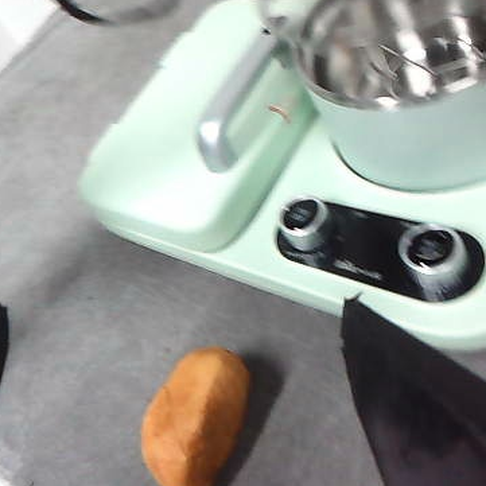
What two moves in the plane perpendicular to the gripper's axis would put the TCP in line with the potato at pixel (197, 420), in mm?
14 millimeters to the right, 203 millimeters down
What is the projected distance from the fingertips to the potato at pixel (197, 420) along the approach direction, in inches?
7.5 inches
